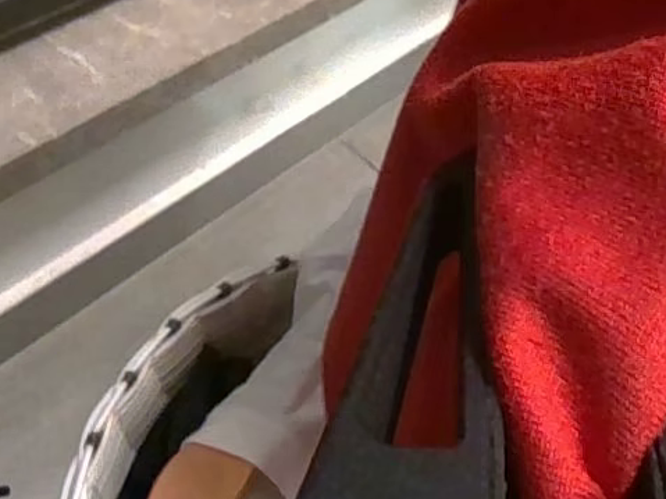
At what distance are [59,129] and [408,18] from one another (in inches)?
19.56

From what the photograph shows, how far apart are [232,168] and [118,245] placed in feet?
0.470

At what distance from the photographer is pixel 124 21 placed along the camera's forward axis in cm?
78.9

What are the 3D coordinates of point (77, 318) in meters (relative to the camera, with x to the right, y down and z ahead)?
(-0.249, 0.068, 0.942)

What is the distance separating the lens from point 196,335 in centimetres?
59.1

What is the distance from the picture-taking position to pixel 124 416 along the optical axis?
1.816 ft

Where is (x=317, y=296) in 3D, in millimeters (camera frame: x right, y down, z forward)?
(-8, 29, 584)

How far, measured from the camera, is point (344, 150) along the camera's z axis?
112.7 centimetres

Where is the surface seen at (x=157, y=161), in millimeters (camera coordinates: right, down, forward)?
(-158, -82, 865)

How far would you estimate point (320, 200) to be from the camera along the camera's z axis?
1.080m

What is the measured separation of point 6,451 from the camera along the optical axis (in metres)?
0.855

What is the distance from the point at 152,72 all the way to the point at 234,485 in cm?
38.1

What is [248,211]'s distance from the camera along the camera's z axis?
1.050m

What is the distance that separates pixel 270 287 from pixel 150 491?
0.467ft

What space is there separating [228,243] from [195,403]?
438 mm

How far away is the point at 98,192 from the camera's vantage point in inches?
32.56

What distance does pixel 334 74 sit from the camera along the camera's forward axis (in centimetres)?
102.5
